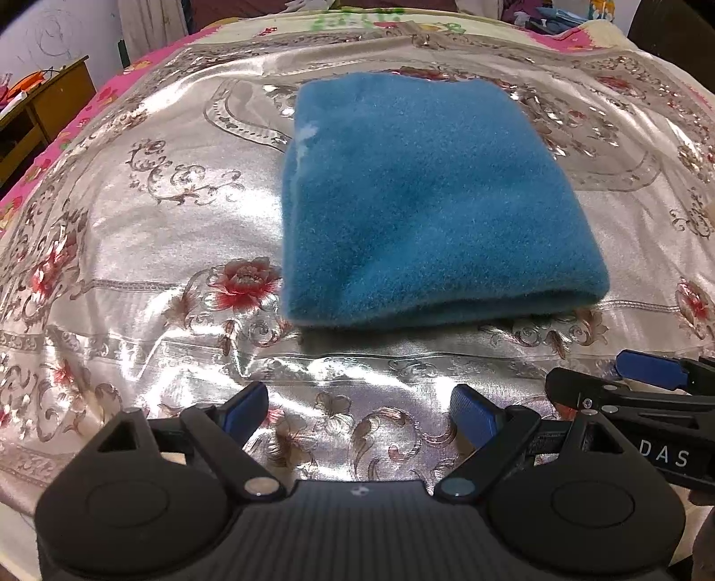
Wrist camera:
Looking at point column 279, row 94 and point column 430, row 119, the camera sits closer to point column 430, row 119.
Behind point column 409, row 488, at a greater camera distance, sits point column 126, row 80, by 48.8 centimetres.
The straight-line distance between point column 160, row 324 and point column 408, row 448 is 17.4 centimetres.
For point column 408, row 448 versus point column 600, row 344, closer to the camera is point column 408, row 448.
